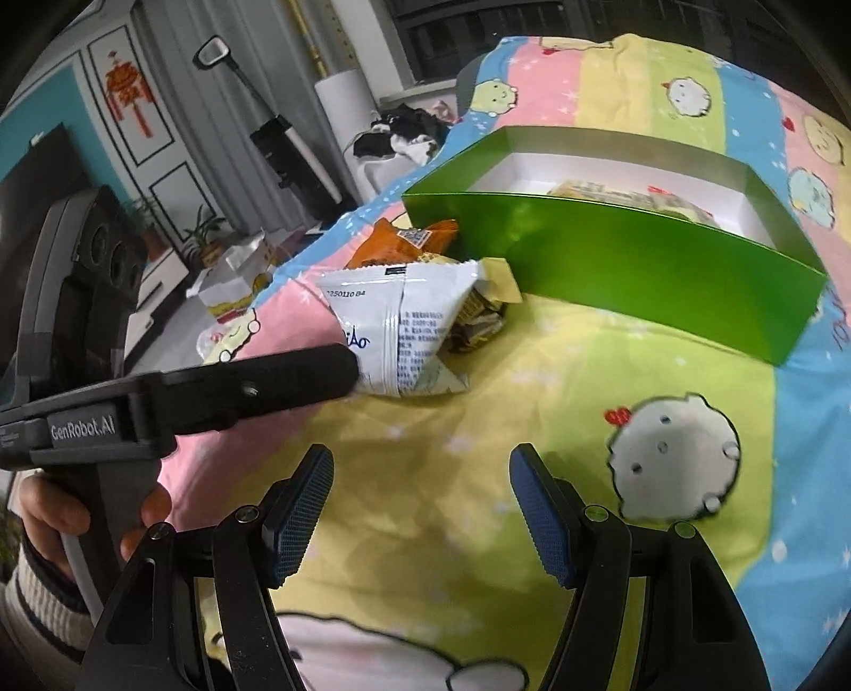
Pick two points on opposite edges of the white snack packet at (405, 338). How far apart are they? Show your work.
Real size ≈ 6.1 cm
Opposite edges: (400, 264), (409, 395)
Apparent size = √((409 - 400)² + (395 - 264)²) = 131 px
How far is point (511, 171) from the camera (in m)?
0.308
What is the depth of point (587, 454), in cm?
13.1
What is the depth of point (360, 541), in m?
0.128
